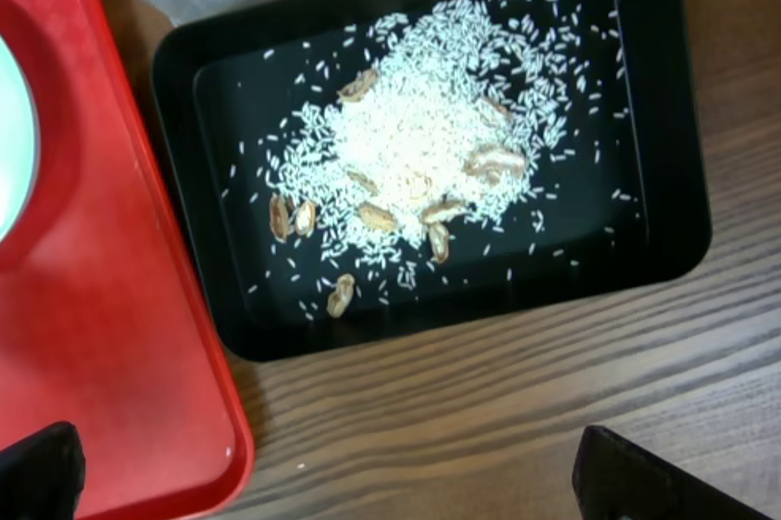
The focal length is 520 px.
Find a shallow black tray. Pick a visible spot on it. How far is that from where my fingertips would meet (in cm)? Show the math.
Where the fingertips would meet: pixel (326, 449), depth ≈ 9.5 cm
Shallow black tray: pixel (626, 237), depth ≈ 30.3 cm
Ahead = object depth − fingertip depth = 30.3 − 9.5 = 20.8 cm
Right of the fingertips ≈ 17.7 cm
Down from the fingertips ≈ -4.9 cm
Straight-line distance = √(ahead² + right² + down²) = √(20.8² + 17.7² + (-4.9)²) = 27.7 cm
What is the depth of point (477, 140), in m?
0.297
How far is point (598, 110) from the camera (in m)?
0.293
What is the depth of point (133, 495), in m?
0.347
